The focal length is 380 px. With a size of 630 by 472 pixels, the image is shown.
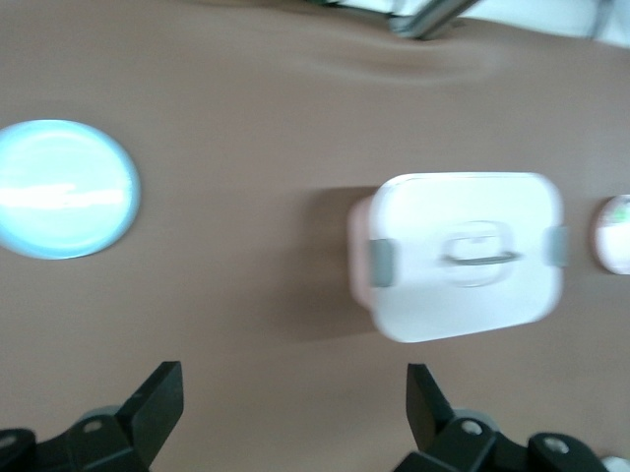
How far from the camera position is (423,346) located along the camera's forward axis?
0.726 meters

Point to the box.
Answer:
(458, 254)

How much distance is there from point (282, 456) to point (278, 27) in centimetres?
71.2

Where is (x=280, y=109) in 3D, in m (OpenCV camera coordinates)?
(-0.061, -0.211, 0.613)

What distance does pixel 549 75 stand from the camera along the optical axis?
790 mm

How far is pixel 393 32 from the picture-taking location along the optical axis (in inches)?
26.37

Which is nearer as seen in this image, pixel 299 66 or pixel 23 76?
pixel 23 76

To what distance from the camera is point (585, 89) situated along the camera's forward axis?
2.704ft

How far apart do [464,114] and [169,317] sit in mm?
637

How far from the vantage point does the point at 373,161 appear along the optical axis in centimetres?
67.1

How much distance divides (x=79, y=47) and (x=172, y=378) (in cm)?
56.5

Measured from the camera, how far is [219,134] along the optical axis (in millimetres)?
586

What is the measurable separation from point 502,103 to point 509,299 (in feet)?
1.335

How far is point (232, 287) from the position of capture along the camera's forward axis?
60.5 cm

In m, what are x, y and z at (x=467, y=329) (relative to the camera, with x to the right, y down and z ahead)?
(0.222, 0.134, 0.567)

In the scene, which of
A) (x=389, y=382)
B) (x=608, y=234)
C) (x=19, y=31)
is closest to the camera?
(x=19, y=31)

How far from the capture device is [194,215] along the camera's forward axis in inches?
22.86

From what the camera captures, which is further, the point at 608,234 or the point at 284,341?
the point at 608,234
